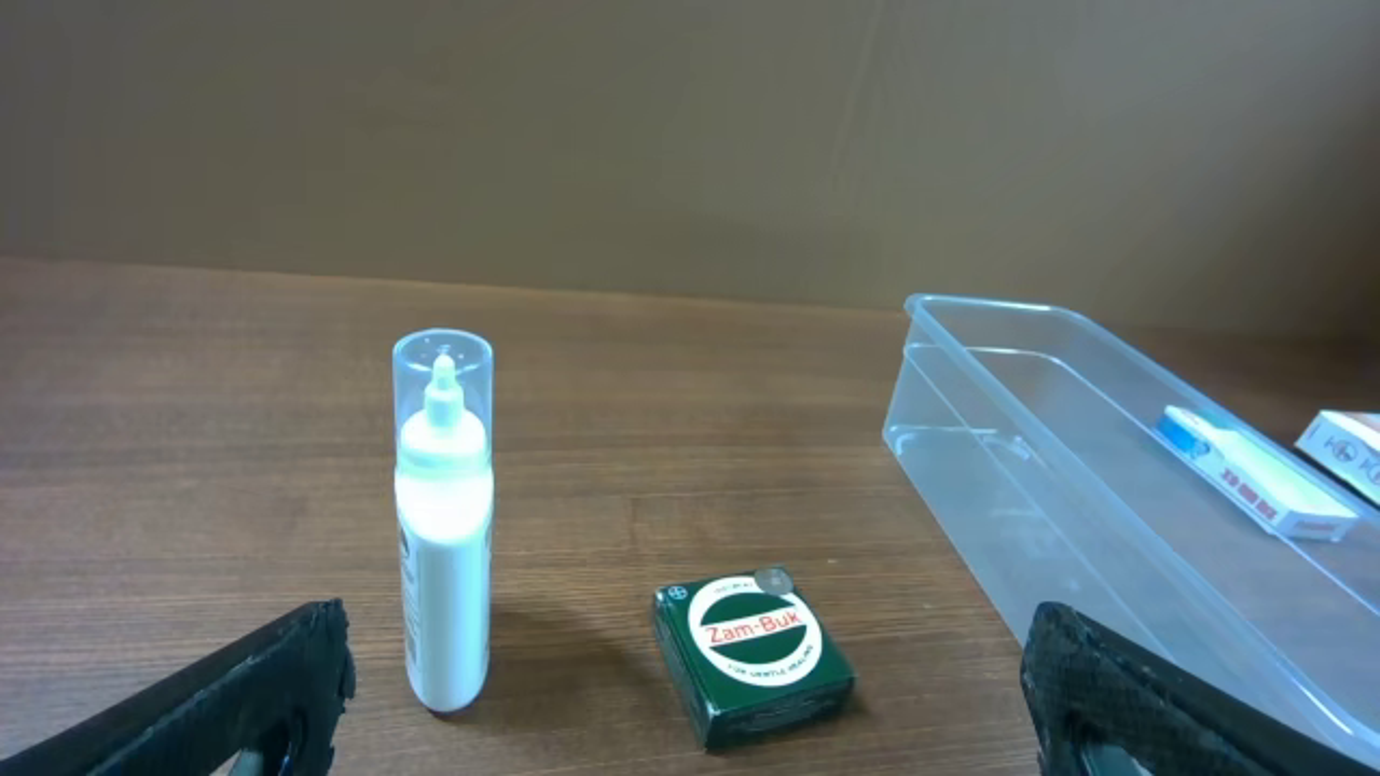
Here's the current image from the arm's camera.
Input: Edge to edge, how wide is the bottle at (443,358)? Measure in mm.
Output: 27 mm
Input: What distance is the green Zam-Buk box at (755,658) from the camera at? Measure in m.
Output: 0.274 m
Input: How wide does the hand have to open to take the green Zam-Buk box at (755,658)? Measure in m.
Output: 0.066 m
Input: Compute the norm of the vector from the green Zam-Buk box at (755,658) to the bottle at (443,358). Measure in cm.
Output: 16.5 cm
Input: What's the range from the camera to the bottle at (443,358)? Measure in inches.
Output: 8.1 in
